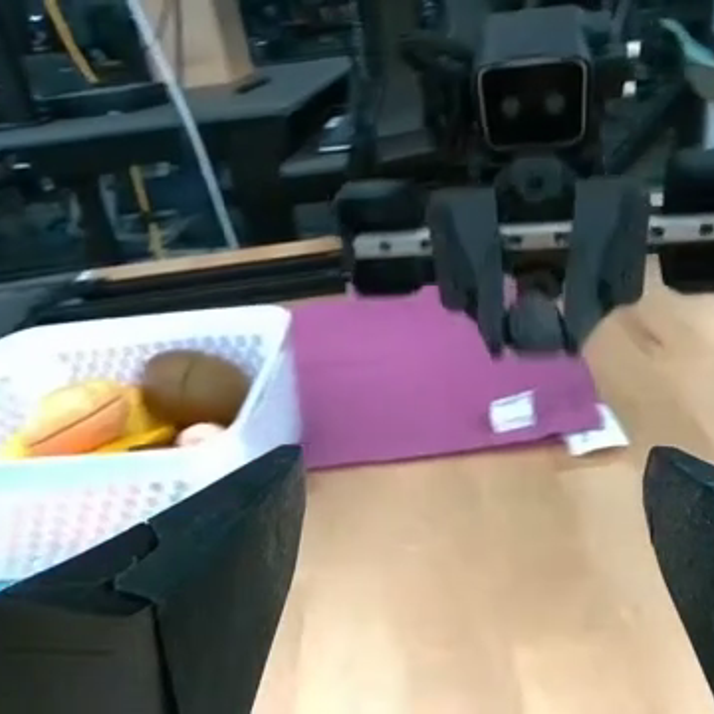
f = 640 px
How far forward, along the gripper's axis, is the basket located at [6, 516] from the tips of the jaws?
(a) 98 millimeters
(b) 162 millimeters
b
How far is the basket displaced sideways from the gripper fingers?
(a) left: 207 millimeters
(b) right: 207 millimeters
a
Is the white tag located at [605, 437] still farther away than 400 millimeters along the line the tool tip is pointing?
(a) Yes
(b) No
b
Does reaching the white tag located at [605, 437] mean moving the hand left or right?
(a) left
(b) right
b
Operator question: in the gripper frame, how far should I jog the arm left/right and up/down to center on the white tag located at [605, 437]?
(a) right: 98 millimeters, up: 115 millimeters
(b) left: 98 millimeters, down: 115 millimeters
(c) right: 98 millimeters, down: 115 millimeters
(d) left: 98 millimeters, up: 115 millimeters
c
